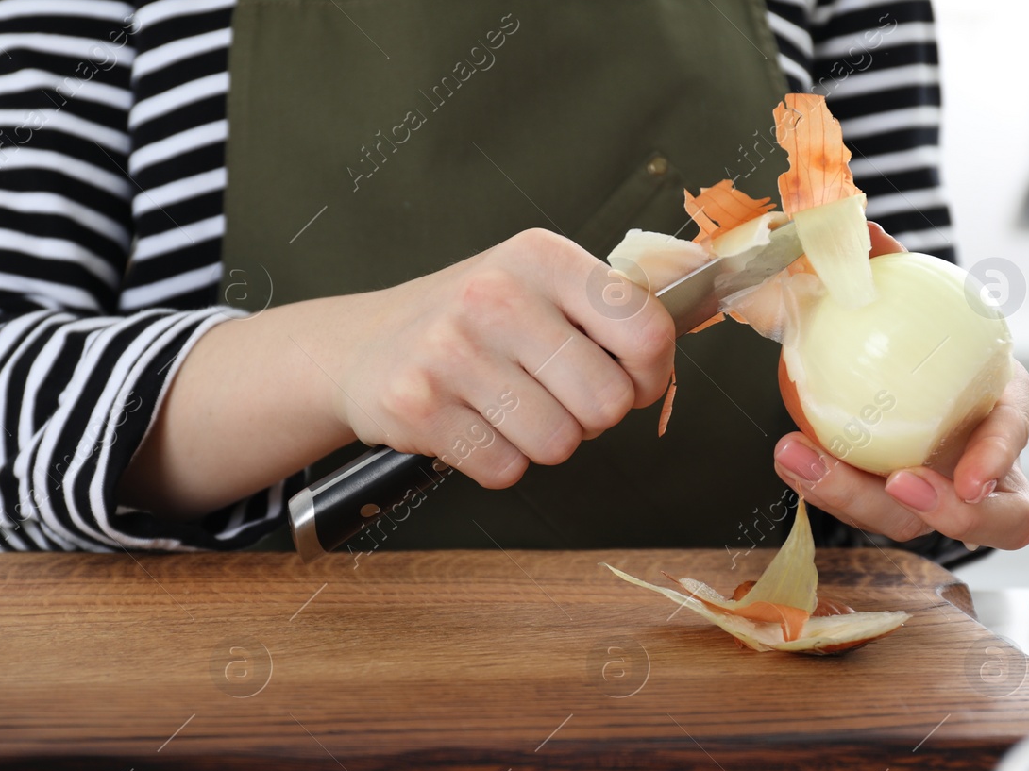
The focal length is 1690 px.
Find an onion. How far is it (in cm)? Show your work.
Position in the image: (849, 309)
Edges: (731, 181), (963, 447)
Apparent span = √((963 - 731)² + (447 - 181)²) = 353 px
Actual span ≈ 9.8 cm
Distance from the camera = focal length · actual span / apparent span = 1690 · 9.8 / 353 = 46.9 cm
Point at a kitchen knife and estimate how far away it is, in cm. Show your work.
Position in the image: (419, 472)
Edges: (297, 540), (796, 236)
Apparent span = √((796 - 297)² + (540 - 236)²) = 584 px
Actual span ≈ 18.8 cm
Distance from the camera = focal length · actual span / apparent span = 1690 · 18.8 / 584 = 54.4 cm
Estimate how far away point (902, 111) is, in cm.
71.5
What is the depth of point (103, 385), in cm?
58.5
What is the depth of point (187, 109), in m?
0.662
